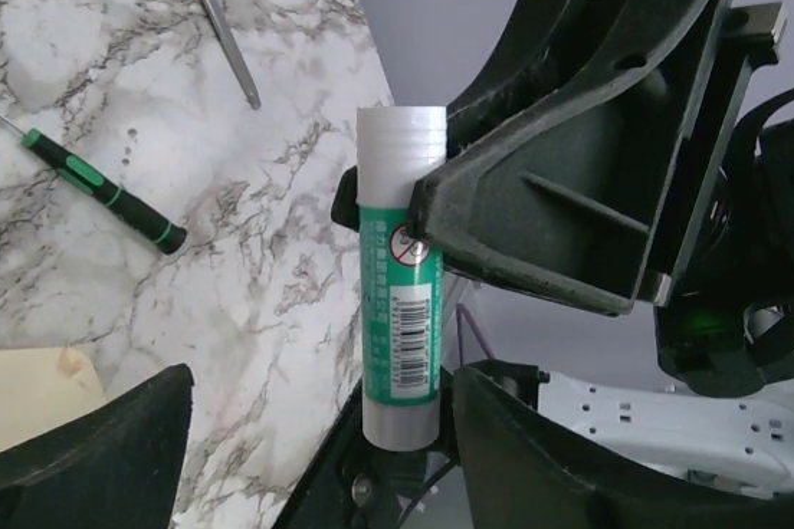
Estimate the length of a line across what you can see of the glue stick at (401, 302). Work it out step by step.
Actual size ≈ 8.1 cm
Edges: (401, 107), (401, 450)
Apparent size = 450 − 107 = 343 px
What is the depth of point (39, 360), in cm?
26.5
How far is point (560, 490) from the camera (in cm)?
7.5
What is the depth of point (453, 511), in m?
0.67
